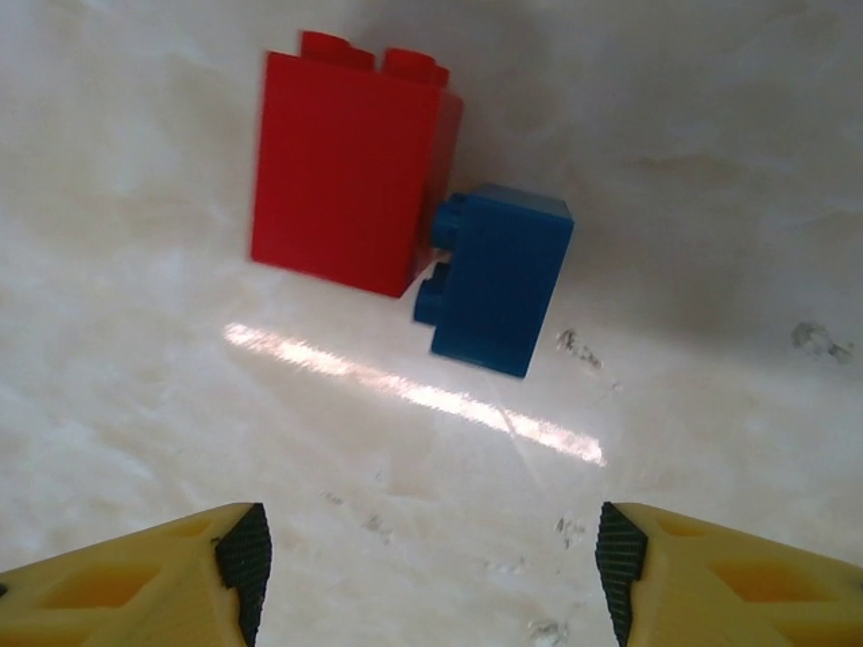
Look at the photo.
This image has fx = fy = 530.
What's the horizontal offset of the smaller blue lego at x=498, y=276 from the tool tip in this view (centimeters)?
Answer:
1.1 centimeters right
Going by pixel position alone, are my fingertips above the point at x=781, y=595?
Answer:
yes
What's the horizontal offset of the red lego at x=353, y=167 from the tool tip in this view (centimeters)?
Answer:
1.4 centimeters left
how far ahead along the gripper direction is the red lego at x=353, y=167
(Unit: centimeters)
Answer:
2.8 centimeters
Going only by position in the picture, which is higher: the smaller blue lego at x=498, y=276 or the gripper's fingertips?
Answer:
the smaller blue lego at x=498, y=276
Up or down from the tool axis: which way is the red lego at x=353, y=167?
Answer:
up
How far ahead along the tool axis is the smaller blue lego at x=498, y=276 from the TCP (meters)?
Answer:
0.021 meters
